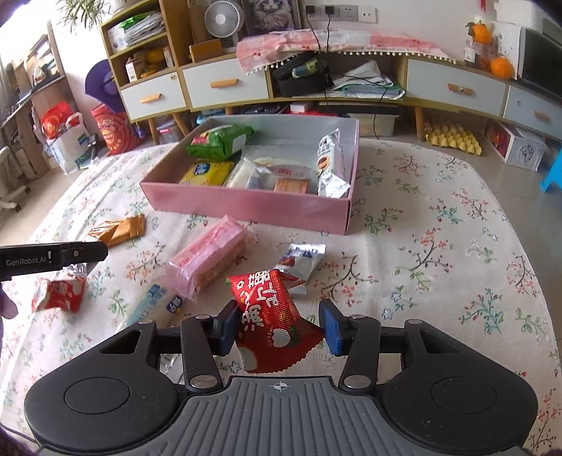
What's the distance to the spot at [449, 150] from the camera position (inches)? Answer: 36.3 in
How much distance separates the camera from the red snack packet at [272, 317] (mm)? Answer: 117 mm
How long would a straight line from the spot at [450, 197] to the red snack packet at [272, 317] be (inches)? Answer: 11.2 in
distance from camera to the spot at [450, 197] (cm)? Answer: 27.8 cm
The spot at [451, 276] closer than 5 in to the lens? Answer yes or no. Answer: no
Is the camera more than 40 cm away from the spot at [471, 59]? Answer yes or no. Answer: yes
